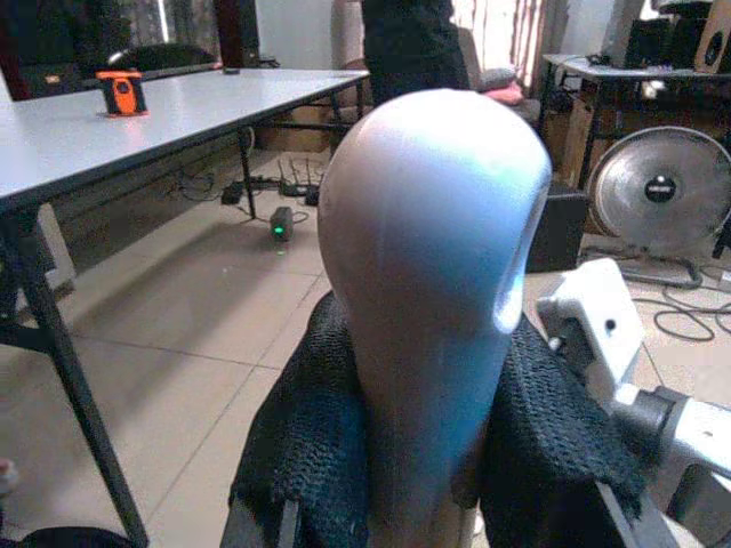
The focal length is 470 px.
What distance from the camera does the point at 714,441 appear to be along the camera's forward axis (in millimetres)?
225

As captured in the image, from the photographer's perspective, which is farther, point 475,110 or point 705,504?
point 705,504

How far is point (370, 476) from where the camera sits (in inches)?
2.78

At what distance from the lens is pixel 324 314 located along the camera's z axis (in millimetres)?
73

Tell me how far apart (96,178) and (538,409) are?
683mm

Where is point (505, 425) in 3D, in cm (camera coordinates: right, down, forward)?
(1.9, 2.1, 6.5)

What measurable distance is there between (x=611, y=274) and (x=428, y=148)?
200mm

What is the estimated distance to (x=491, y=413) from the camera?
6.8cm

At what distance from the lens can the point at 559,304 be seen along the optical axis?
0.207m

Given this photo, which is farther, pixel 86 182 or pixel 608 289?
pixel 86 182

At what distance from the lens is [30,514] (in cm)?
86.7

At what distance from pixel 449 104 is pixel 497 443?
4.8cm

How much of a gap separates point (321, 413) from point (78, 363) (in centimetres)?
76.4

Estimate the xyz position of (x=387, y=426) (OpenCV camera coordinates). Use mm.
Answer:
(3, 20, 63)

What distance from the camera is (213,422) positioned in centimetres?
104.5

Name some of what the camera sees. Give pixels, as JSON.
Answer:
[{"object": "long table", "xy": [171, 111]}]

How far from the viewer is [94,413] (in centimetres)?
71.8

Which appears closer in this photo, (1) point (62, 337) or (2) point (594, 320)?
(2) point (594, 320)
